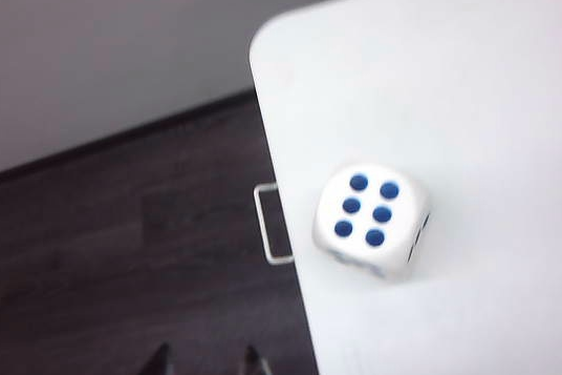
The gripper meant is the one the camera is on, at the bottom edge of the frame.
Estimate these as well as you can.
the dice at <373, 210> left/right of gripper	Right
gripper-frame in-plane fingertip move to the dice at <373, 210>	10.2cm to the right, 13.0cm down
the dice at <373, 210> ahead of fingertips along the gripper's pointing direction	25.2cm
